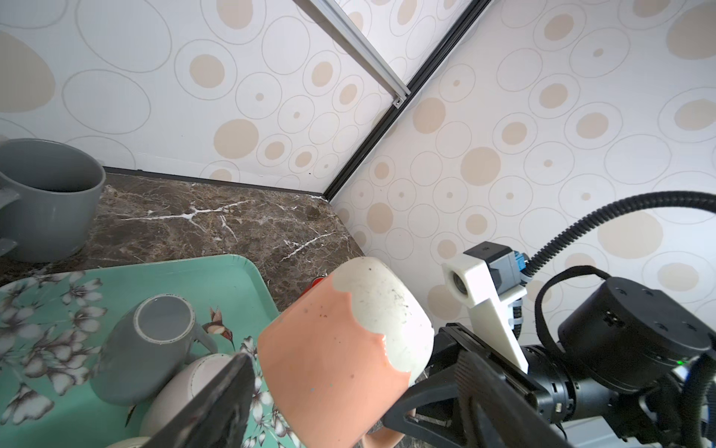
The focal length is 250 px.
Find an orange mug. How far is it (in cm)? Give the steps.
Pixel: (346, 347)
Edges: (286, 419), (422, 311)
Size in pixels = sqrt((422 - 286)^2 + (419 - 311)^2) = 174 px
True size: about 9.4 cm
Depth = focal length * true size / size in pixels = 250 * 9.4 / 174 = 13.5 cm
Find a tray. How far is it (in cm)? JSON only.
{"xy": [71, 307], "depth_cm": 29.0}
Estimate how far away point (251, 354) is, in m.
0.39
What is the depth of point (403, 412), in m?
0.17
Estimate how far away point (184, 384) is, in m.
0.24
